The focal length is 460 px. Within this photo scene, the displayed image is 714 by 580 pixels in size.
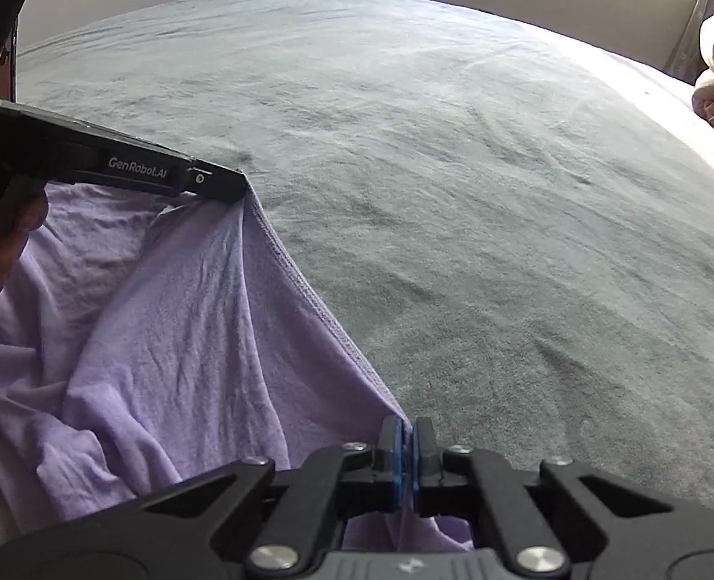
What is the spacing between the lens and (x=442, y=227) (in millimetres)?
291

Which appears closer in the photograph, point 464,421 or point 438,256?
point 464,421

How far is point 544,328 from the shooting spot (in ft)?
0.743

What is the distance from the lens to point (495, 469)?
0.083 metres

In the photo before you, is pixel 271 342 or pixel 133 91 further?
pixel 133 91

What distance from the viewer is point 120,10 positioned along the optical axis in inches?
57.35

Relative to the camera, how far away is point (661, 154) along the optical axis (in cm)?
46.6

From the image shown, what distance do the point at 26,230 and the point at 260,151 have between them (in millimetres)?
213

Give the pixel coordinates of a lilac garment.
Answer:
(159, 303)

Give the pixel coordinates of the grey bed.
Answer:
(466, 168)

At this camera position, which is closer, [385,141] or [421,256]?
[421,256]

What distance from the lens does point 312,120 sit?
0.408 meters

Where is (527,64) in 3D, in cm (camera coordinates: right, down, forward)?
(29.7, -41.6, 71.2)

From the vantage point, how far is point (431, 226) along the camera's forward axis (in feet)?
0.949

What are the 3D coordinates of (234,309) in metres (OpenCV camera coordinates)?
(-0.054, 0.008, 0.195)

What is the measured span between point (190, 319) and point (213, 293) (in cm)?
1.6

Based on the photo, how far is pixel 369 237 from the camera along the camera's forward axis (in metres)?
0.277

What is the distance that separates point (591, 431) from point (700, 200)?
1.216 ft

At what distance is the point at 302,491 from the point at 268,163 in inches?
11.94
